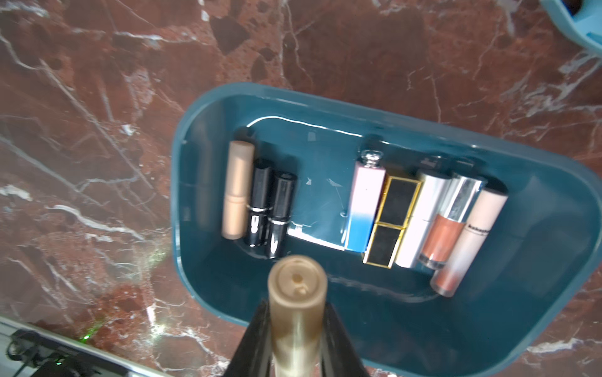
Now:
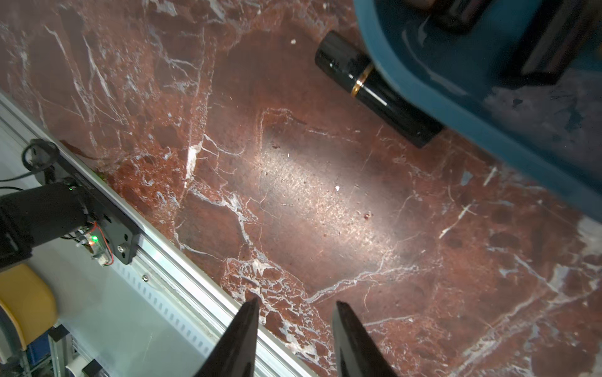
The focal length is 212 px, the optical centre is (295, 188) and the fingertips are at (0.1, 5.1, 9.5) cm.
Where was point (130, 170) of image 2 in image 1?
[107, 331]
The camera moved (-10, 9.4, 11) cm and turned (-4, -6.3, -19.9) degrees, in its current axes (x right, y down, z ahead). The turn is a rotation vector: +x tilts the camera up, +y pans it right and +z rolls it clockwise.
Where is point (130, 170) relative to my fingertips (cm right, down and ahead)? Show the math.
In image 1: (107, 331)
Lens distortion: small, but non-square pixels can throw off triangulation
Depth: about 24.4 cm
Right of the camera = (x - centre x) * depth / focal length = (130 - 295) * 24.4 / 212 = -19.0 cm
Down from the camera = (y - centre y) * depth / focal length = (170 - 188) * 24.4 / 212 = -2.1 cm
Offset = (right, down, depth) - fingertips = (-19.0, -2.1, 24.4) - (0.1, 5.1, 9.5) = (-19.1, -7.2, 14.9) cm
Would the fingertips close on that exact spot? no
